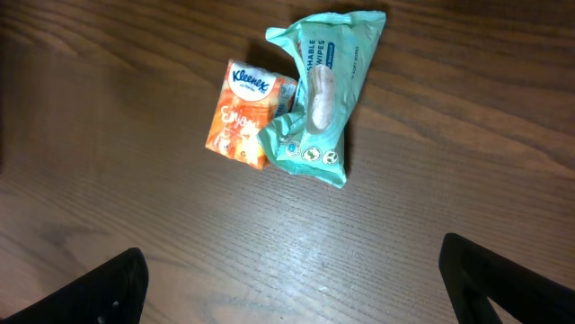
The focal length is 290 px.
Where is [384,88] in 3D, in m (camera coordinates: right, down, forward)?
(0.075, -0.054, 0.219)

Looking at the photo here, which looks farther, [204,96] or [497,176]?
[204,96]

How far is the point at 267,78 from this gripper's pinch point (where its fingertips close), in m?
0.15

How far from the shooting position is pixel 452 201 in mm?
217

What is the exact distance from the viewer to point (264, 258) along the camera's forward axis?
0.27m

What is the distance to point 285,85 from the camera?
0.22 m

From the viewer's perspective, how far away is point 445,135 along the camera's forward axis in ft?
0.69

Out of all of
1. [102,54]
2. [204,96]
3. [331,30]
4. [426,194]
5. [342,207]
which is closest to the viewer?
[331,30]

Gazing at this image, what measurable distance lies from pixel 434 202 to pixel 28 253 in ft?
1.56

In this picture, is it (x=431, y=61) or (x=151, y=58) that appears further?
(x=151, y=58)

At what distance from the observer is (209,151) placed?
0.27m

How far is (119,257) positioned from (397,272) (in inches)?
8.54

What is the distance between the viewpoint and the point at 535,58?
19.0 cm

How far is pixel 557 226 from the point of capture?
200 millimetres

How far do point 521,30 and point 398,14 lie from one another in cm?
7.8

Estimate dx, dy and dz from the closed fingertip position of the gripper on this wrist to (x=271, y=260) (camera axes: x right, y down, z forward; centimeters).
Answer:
(-1.2, 5.7, 17.5)

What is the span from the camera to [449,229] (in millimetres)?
221

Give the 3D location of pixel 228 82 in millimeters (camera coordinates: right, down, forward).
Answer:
(-42, -58, 218)

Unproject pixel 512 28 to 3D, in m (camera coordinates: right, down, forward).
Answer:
(0.150, -0.087, 0.191)

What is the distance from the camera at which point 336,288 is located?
25.5 centimetres

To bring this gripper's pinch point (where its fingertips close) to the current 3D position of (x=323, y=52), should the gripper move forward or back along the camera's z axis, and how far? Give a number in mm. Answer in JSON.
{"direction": "forward", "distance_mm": 95}

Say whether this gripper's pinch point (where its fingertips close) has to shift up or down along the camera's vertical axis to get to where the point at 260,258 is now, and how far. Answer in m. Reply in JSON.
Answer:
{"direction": "down", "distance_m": 0.057}

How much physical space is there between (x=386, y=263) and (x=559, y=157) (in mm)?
140

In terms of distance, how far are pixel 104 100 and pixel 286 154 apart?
21.5cm

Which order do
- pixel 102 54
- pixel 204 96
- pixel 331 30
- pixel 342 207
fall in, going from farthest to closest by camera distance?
pixel 102 54 → pixel 204 96 → pixel 342 207 → pixel 331 30
